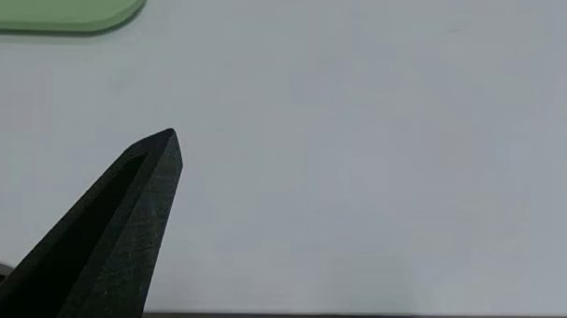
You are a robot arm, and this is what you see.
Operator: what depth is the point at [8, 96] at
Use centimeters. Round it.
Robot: 36 centimeters
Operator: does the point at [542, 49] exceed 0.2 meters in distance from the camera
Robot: yep
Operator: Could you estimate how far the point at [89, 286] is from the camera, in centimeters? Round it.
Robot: 8 centimeters
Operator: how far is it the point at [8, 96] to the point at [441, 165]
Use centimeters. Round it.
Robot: 24 centimeters
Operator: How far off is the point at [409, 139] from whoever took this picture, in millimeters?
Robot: 331 millimeters
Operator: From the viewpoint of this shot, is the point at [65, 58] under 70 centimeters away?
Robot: yep
